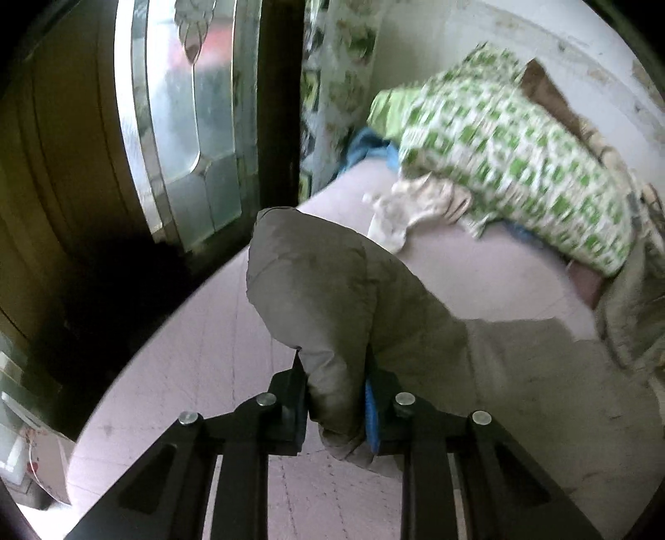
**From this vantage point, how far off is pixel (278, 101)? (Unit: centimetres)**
Approximately 54.4 cm.

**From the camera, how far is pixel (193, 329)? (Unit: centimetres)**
21.9 cm, roughly.

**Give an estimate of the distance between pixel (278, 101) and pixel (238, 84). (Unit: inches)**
Around 5.7 in.

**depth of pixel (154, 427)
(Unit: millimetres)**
Roughly 147 mm from the viewpoint.

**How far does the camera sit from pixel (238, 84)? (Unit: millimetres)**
It's roughly 424 mm from the lens.

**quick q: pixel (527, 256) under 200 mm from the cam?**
No.

